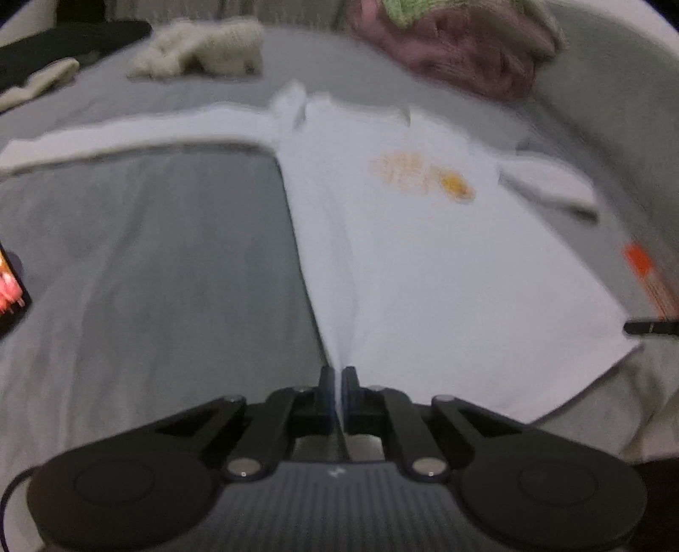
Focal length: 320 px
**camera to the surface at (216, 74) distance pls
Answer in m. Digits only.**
0.424

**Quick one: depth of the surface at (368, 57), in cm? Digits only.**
80.1

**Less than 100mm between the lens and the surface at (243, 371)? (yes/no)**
no

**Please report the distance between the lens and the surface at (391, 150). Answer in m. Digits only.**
0.361

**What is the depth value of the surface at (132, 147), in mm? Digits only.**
254

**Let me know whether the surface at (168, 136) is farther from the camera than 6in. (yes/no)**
yes

